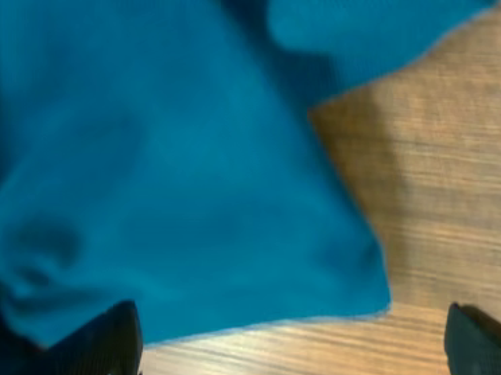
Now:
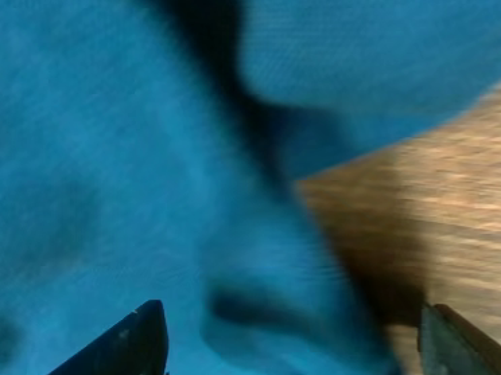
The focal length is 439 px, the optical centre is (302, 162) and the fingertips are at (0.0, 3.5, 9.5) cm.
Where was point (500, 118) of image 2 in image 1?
[446, 62]
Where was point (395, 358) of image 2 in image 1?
[373, 235]
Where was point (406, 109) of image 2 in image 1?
[382, 52]
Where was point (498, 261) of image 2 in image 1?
[447, 167]
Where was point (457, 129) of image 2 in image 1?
[416, 70]
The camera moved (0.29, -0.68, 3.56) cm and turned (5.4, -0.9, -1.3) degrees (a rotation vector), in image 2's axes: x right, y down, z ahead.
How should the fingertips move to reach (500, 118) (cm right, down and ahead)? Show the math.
In image 1: (446, 62)
Lens distortion: small
With the camera's turn undone = (446, 62) rotated by (-5.4, 0.9, 1.3) degrees = (453, 108)
Disparity in x = 453 - 500 = -47 px
Pixels from centre = 453 - 302 = 151 px
Depth = (focal length · move right - pixels from centre · move ahead) / disparity = (439 · 0.29 - 151 · 3.56) / (-47) = (127.31 - 537.56) / (-47) = -410.25 / (-47) = 8.7 cm
Right of the camera = (x - centre x) · depth / focal length = (500 - 302) · 8.7 / 439 = 3.9 cm
Down from the camera = (y - centre y) · depth / focal length = (118 - 162) · 8.7 / 439 = -0.9 cm
From the fingertips = (right, down, depth) - fingertips = (3.9, -0.9, 8.7) - (0.0, 3.5, 9.5) = (3.9, -4.4, -0.8) cm
Between the fingers? no
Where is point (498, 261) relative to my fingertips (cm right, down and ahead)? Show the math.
In image 1: (447, 167)
Lens distortion: small
With the camera's turn undone = (447, 167) rotated by (-5.4, 0.9, 1.3) degrees = (455, 212)
Disparity in y = 212 - 261 = -49 px
Pixels from centre = 212 - 162 = 50 px
Depth = (focal length · move down - pixels from centre · move ahead) / disparity = (439 · (-0.68) - 50 · 3.56) / (-49) = (-298.52 - 178) / (-49) = -476.52 / (-49) = 9.7 cm
Right of the camera = (x - centre x) · depth / focal length = (498 - 302) · 9.7 / 439 = 4.3 cm
Down from the camera = (y - centre y) · depth / focal length = (261 - 162) · 9.7 / 439 = 2.2 cm
From the fingertips = (right, down, depth) - fingertips = (4.3, 2.2, 9.7) - (0.0, 3.5, 9.5) = (4.3, -1.3, 0.2) cm
Between the fingers? maybe
